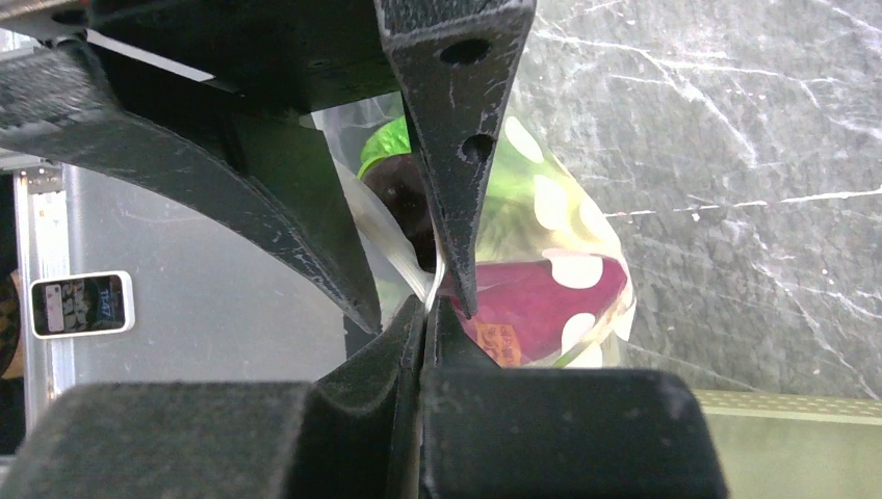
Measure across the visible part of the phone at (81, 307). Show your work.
Actual span ≈ 7.7 cm
Opposite edges: (79, 275), (84, 335)
Span in pixels = sqrt((84 - 79)^2 + (335 - 275)^2) = 60 px
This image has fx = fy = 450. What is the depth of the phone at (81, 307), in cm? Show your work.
Depth = focal length * actual span / span in pixels = 450 * 7.7 / 60 = 57.8 cm
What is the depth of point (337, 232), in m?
0.137
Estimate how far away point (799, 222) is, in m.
0.420
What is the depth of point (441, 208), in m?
0.112
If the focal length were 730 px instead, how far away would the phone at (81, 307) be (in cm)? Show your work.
Depth = focal length * actual span / span in pixels = 730 * 7.7 / 60 = 93.7 cm
